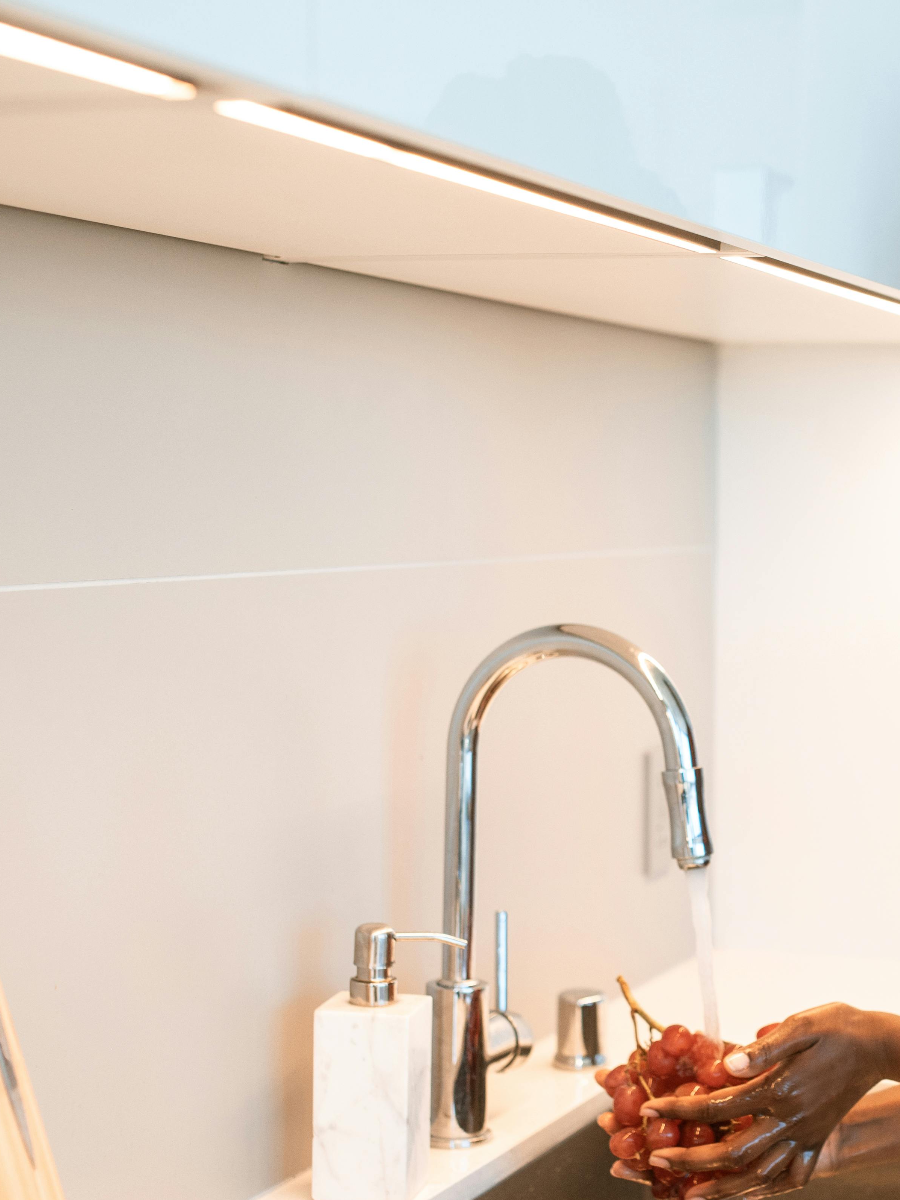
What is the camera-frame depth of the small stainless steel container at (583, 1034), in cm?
159.5
